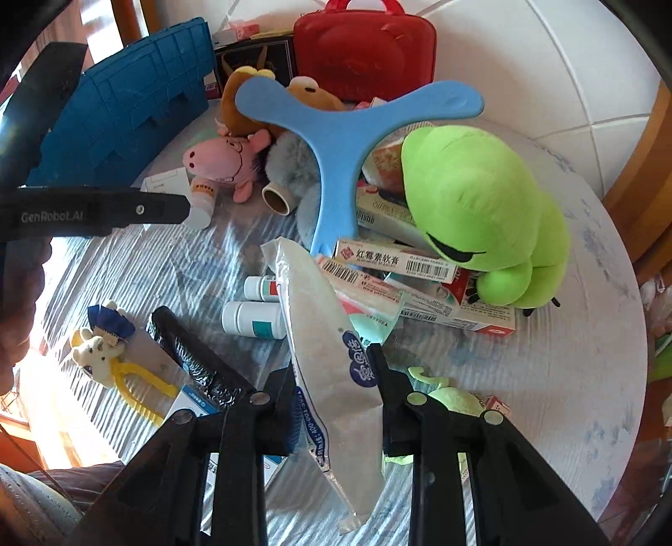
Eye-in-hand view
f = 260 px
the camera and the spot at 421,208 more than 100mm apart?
Yep.

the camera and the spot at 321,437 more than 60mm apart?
Yep.

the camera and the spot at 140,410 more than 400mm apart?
Nope.

